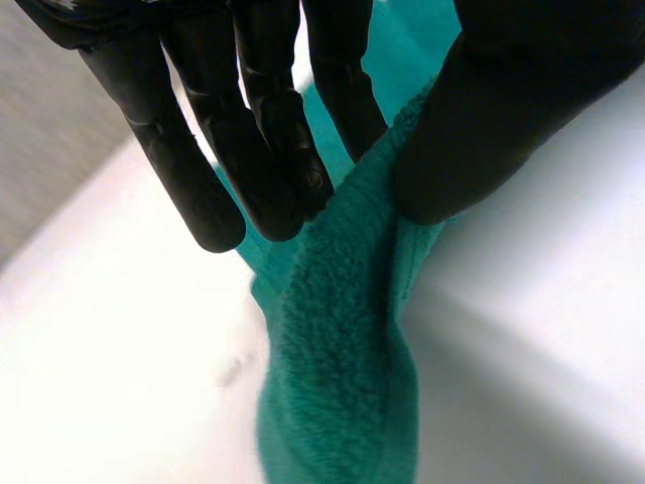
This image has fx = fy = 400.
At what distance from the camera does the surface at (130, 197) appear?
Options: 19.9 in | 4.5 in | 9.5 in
19.9 in
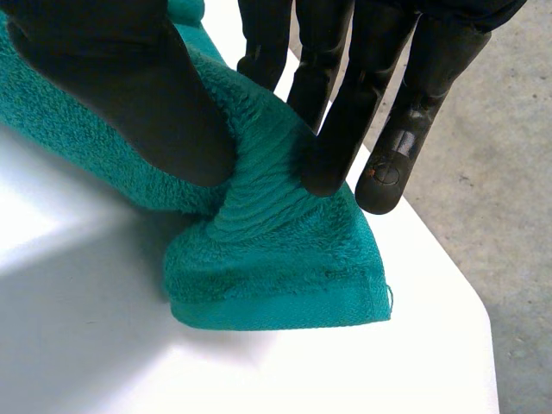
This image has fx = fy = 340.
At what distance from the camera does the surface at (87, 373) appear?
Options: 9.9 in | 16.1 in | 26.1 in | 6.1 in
6.1 in
